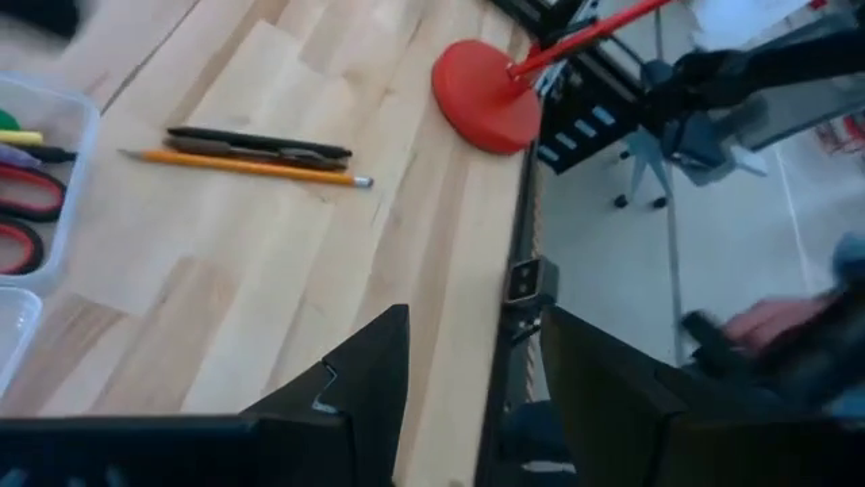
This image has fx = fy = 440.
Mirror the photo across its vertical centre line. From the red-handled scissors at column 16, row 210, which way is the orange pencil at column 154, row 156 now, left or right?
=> left
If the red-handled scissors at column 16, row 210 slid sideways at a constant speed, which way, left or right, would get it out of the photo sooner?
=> left
